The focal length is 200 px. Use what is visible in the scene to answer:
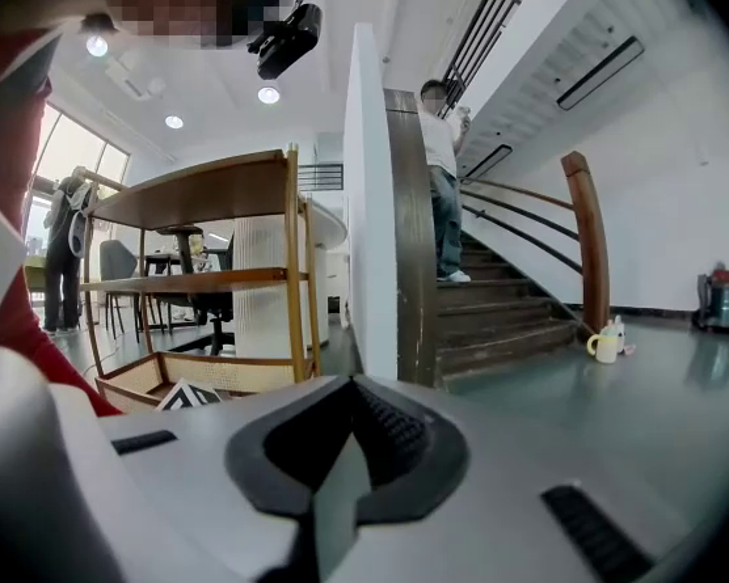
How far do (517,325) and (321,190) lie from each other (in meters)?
4.781

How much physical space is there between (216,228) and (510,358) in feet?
19.949

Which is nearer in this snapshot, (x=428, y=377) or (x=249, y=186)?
(x=249, y=186)

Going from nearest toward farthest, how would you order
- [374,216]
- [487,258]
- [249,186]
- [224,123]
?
[249,186] < [374,216] < [487,258] < [224,123]

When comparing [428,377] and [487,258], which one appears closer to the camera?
[428,377]

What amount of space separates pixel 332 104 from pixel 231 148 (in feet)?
10.246

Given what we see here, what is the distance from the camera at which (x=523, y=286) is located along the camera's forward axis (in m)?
1.378

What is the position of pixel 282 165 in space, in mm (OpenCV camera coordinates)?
(-146, -227, 301)

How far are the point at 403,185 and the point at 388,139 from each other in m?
0.199

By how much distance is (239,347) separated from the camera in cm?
64.0

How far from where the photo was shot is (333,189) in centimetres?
455.5

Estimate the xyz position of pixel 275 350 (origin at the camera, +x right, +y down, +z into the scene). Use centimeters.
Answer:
(-31.6, 21.5, 66.2)

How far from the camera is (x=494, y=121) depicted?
5.613 ft

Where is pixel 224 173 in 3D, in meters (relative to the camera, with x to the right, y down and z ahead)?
(-0.263, -0.222, 0.289)

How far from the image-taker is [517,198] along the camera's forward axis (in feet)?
8.053

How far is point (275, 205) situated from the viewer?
1.605ft

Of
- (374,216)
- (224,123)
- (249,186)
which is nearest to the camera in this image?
(249,186)

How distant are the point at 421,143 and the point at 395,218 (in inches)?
13.29

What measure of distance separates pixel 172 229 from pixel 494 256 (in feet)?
7.936

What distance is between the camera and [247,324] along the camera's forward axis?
63.7 cm

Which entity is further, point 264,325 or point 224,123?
point 224,123

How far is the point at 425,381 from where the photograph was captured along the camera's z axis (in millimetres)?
652

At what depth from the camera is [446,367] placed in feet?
2.724
